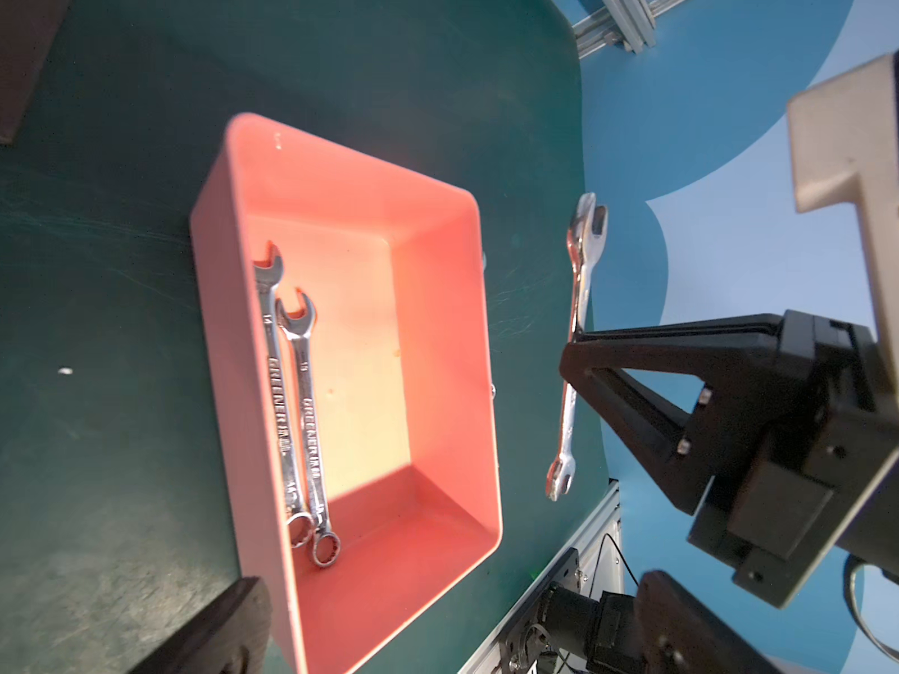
**Question:** Along the line the hand is pointing, how far ahead of the fingertips does the smaller wrench at (268, 274) lie, in cm?
**Answer:** 15.4

**Question:** Are you pointing at the salmon-pink storage box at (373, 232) closely enough that the miss is under 3.3 cm? Yes or no?
**Answer:** No.

**Question:** Lateral shift needed to align the end effector with the smaller wrench at (268, 274), in cm? Positive means right.
**Answer:** -11.0

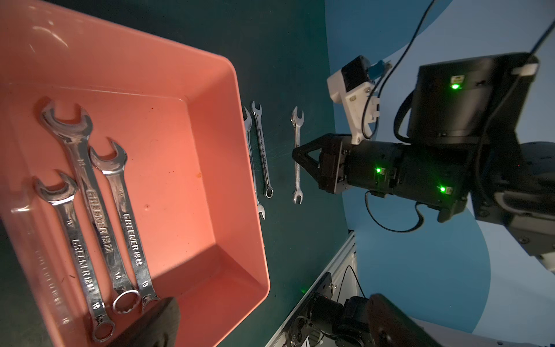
**Question:** Along the line the hand is pointing, how far ahead of the fingertips does the larger wrench at (112, 168) lie, in cm?
**Answer:** 10.0

**Question:** Lateral shift needed to align the end effector with the smaller wrench at (268, 190), in cm? Count right as positive.
**Answer:** -1.1

